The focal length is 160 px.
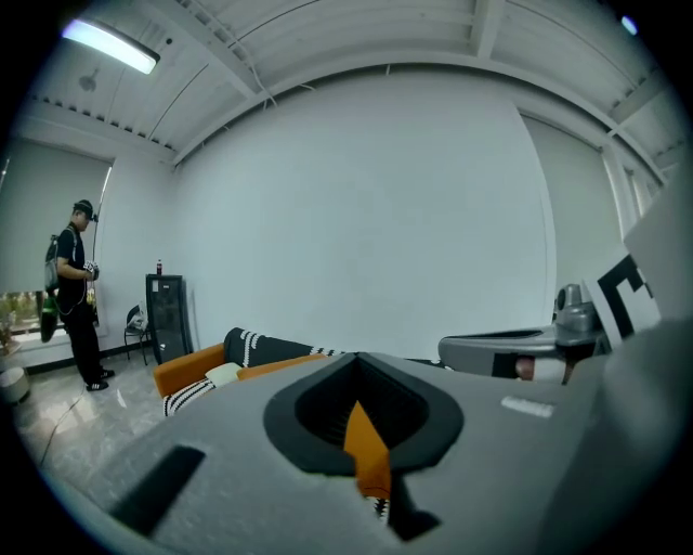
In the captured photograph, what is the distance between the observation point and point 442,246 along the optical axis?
29.07 inches

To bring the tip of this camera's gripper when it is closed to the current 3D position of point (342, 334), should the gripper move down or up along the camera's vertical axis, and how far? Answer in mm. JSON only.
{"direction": "down", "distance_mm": 276}

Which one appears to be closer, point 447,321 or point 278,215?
point 447,321

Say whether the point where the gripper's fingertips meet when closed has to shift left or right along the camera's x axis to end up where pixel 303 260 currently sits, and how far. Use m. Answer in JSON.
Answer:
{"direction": "left", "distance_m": 0.278}

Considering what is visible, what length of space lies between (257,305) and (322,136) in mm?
1256

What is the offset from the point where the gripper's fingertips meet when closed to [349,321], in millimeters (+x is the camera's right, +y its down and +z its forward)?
(-10, 196, 765)

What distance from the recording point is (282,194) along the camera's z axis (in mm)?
986

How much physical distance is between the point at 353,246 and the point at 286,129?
1.13m

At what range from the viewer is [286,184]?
0.98 meters

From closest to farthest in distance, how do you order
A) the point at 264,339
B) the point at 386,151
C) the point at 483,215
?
the point at 483,215 → the point at 386,151 → the point at 264,339

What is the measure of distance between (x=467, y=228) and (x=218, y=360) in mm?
1778

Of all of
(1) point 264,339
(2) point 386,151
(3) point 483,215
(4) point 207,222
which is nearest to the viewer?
(3) point 483,215

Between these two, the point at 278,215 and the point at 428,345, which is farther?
the point at 278,215

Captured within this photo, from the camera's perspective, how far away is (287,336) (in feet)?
3.25

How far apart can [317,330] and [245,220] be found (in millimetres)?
966

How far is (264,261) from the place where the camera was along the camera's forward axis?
1.03 meters

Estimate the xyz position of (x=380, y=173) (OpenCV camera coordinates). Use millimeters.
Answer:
(172, -563, 810)

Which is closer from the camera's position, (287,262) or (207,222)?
(287,262)

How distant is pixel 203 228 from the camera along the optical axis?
126.2cm

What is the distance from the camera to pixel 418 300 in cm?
77.5

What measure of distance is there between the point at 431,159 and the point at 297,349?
133.3cm

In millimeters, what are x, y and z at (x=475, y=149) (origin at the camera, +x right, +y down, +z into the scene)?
(720, -724, 650)

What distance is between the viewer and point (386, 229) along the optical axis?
0.81 metres

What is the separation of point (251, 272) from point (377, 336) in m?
0.94

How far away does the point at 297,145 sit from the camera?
95.6 cm

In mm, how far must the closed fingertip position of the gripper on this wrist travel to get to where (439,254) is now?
784

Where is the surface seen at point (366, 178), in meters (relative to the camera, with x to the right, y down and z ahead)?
(0.095, -0.545, 0.833)
